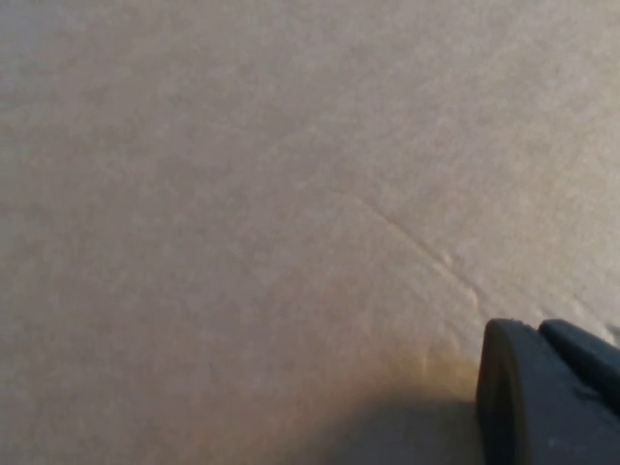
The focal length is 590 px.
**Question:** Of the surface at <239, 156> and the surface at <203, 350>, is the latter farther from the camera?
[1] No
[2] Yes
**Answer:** 1

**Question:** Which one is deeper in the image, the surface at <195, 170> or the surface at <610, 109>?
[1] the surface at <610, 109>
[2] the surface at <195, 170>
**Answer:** 1

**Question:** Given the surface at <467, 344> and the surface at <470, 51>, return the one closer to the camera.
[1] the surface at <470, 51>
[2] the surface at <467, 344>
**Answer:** 2

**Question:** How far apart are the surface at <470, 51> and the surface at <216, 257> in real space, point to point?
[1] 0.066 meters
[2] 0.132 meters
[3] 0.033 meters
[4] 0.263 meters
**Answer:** 2

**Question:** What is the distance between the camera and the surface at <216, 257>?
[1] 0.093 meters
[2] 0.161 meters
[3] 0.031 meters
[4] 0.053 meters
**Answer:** 2

